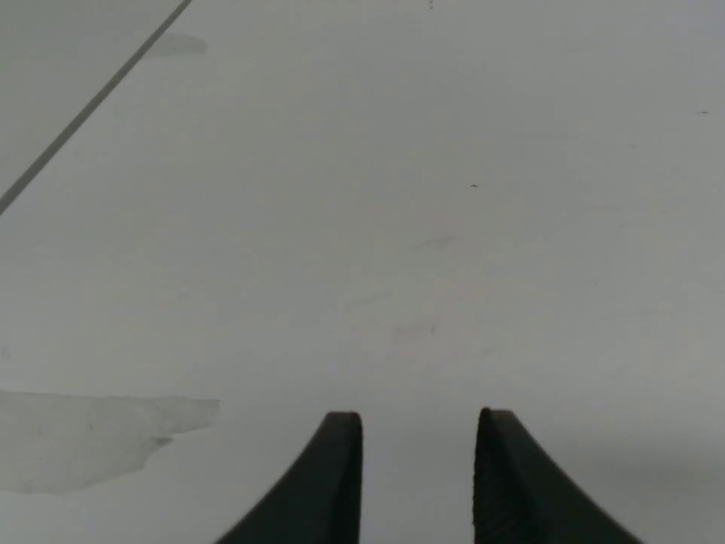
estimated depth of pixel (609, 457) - 23.8 centimetres
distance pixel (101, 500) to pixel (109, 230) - 17.0 centimetres
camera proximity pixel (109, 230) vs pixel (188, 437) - pixel (188, 437)
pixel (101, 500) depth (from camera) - 25.5 centimetres
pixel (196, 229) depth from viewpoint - 37.0 centimetres
